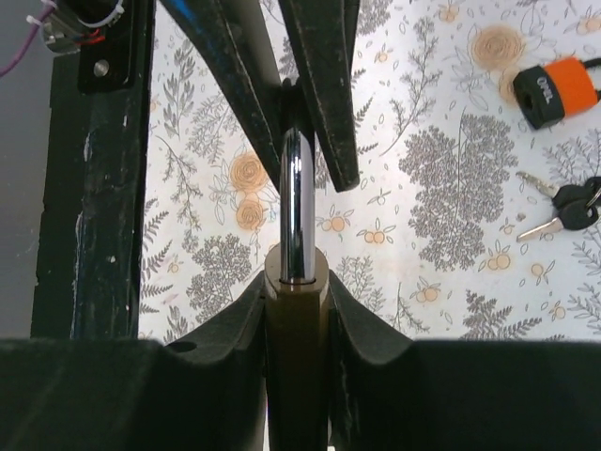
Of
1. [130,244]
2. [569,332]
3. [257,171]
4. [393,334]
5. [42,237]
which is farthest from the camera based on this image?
[42,237]

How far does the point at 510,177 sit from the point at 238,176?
233 mm

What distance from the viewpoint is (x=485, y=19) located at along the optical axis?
31.2cm

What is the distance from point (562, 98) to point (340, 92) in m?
0.276

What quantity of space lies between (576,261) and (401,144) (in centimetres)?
15.9

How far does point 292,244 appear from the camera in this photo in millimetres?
82

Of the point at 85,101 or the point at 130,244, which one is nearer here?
the point at 130,244

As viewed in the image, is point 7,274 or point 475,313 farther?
point 7,274

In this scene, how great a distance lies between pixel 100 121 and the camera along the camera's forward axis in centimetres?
40.5

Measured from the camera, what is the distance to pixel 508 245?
0.283m

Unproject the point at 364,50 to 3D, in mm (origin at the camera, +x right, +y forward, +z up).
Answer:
(59, 336, 164)

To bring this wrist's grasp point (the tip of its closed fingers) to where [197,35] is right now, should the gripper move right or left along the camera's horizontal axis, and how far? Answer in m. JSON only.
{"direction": "left", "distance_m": 0.017}

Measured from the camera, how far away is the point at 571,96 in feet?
0.874

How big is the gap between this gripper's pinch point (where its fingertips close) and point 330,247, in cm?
17.1

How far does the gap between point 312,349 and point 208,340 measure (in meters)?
0.024

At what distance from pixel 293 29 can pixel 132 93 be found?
0.396 metres

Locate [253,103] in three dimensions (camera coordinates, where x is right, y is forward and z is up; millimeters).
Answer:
(-10, 74, 25)

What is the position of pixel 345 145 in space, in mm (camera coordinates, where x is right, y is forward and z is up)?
(10, 81, 18)

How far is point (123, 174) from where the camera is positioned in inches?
15.31

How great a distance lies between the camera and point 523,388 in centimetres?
3.2

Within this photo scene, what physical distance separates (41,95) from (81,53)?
71 mm

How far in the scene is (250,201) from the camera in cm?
34.3

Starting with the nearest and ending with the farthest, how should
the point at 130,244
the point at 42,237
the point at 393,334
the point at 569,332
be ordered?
the point at 393,334
the point at 569,332
the point at 130,244
the point at 42,237

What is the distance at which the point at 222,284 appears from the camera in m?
0.338

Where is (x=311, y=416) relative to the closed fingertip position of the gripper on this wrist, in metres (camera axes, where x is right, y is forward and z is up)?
(0.004, -0.063, -0.025)

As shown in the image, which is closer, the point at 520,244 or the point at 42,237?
the point at 520,244

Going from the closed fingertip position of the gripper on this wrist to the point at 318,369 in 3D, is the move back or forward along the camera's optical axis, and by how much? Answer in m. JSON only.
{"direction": "back", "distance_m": 0.063}
